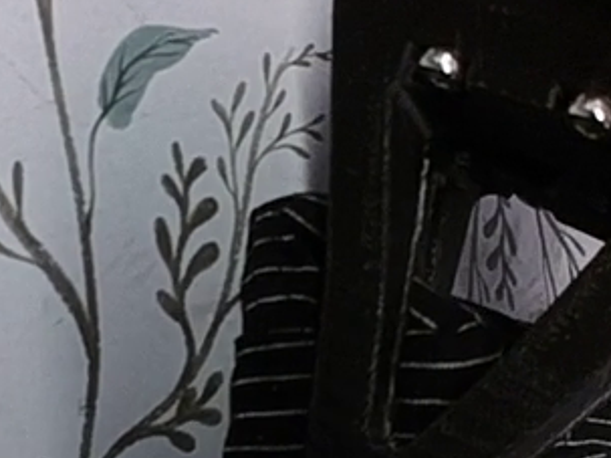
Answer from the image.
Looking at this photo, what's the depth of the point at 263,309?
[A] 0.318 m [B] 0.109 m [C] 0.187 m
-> [B]
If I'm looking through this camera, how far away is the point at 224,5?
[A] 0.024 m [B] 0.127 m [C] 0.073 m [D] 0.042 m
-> [B]
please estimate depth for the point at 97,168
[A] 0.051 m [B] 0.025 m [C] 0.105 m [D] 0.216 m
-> [C]
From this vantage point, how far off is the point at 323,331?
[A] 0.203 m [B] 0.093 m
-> [B]
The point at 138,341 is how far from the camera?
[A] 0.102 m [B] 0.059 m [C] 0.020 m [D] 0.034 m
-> [A]
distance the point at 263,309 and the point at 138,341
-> 0.021 m
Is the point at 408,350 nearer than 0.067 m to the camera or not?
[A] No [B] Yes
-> [A]
